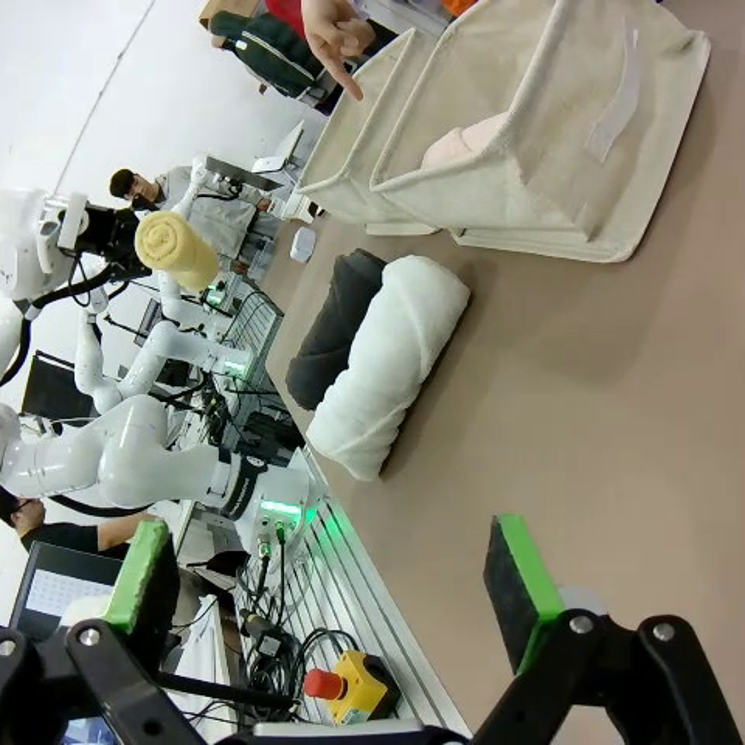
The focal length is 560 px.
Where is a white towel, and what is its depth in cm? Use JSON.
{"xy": [415, 311], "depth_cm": 49.3}
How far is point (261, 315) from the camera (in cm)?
245.9
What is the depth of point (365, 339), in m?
0.522
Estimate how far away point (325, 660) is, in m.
0.788
